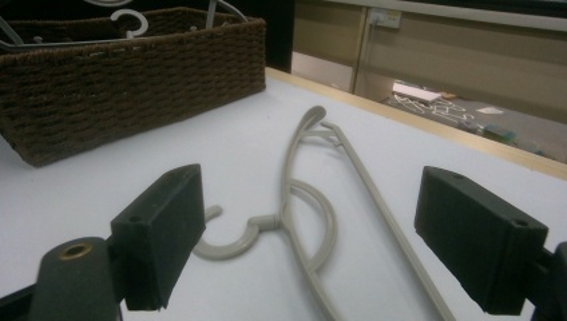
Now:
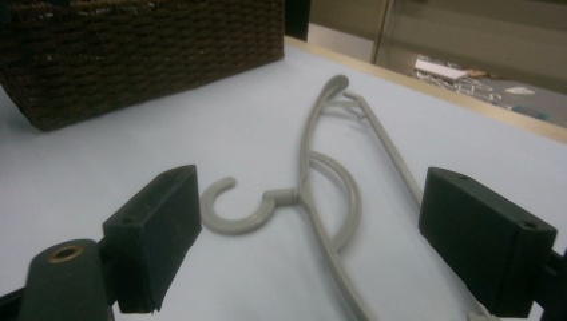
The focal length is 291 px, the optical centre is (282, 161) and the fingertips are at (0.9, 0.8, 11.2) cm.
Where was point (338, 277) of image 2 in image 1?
[316, 294]
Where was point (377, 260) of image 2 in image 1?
[352, 278]
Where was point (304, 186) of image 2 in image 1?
[285, 212]
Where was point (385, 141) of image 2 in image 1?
[359, 167]
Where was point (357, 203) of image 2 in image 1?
[334, 227]
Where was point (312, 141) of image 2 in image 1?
[292, 168]
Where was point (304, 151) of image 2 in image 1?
[285, 179]
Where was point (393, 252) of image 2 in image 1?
[367, 270]
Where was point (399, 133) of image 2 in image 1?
[372, 159]
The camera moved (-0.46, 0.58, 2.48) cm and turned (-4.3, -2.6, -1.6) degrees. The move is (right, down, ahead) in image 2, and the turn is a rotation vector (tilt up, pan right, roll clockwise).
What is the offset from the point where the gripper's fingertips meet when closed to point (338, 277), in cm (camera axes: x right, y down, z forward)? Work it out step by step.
In image 1: (316, 294)
Lens distortion: small
With the camera's turn undone = (316, 294) rotated by (4.3, 2.6, 1.6) degrees = (325, 270)
Disparity in x = 325 - 338 = -13 px
Pixels from centre = 325 - 282 = 43 px
Depth = (focal length * move right - pixels from centre * move ahead) / disparity = (291 * (-0.46) - 43 * 2.48) / (-13) = (-133.86 - 106.64) / (-13) = -240.5 / (-13) = 18.5 cm
Right of the camera = (x - centre x) * depth / focal length = (338 - 282) * 18.5 / 291 = 3.6 cm
Down from the camera = (y - centre y) * depth / focal length = (277 - 161) * 18.5 / 291 = 7.4 cm
From the fingertips = (right, down, depth) - fingertips = (3.6, 7.4, 18.5) - (0.9, 0.8, 11.2) = (2.7, 6.6, 7.3) cm
Between the fingers? no
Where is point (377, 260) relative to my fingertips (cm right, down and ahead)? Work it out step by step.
In image 1: (352, 278)
Lens distortion: small
With the camera's turn undone = (352, 278) rotated by (4.3, 2.6, 1.6) degrees = (361, 257)
Disparity in x = 361 - 377 = -16 px
Pixels from centre = 361 - 282 = 79 px
Depth = (focal length * move right - pixels from centre * move ahead) / disparity = (291 * (-0.46) - 79 * 2.48) / (-16) = (-133.86 - 195.92) / (-16) = -329.78 / (-16) = 20.6 cm
Right of the camera = (x - centre x) * depth / focal length = (377 - 282) * 20.6 / 291 = 6.7 cm
Down from the camera = (y - centre y) * depth / focal length = (260 - 161) * 20.6 / 291 = 7.0 cm
From the fingertips = (right, down, depth) - fingertips = (6.7, 7.0, 20.6) - (0.9, 0.8, 11.2) = (5.8, 6.2, 9.4) cm
Between the fingers? no
